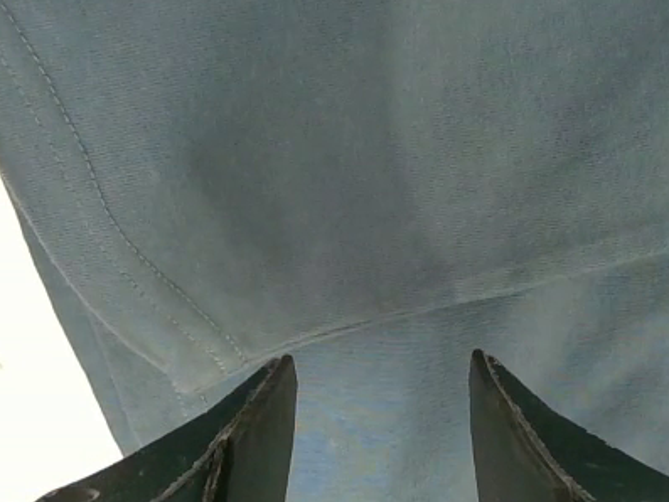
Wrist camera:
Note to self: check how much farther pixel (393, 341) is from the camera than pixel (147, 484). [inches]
3.7 inches

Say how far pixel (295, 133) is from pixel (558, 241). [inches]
2.7 inches

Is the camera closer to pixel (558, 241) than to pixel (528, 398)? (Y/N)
N

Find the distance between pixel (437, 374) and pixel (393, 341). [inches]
0.6 inches

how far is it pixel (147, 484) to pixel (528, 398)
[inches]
2.5 inches

